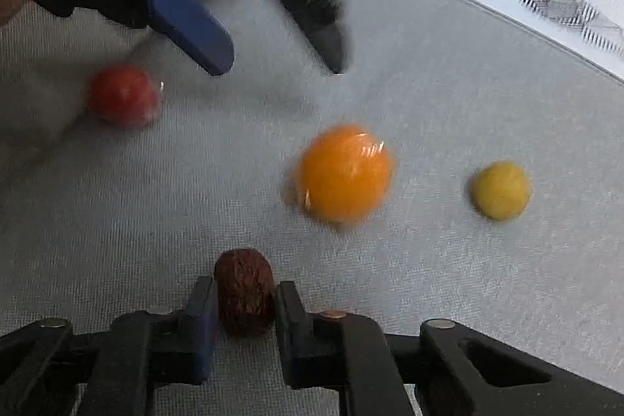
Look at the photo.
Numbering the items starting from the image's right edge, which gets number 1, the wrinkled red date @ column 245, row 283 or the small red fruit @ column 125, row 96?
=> the wrinkled red date
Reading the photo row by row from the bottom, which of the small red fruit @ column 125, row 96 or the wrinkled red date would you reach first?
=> the wrinkled red date
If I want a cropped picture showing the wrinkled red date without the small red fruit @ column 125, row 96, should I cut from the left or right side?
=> left
